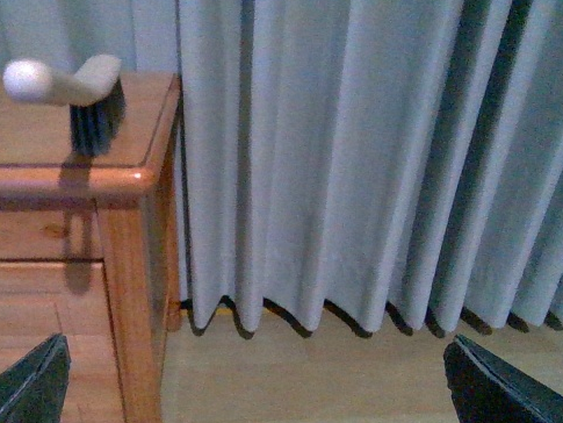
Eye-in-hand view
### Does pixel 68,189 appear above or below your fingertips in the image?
above

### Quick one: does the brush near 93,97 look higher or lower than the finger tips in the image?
higher

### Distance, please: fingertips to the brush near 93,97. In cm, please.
31.2 cm

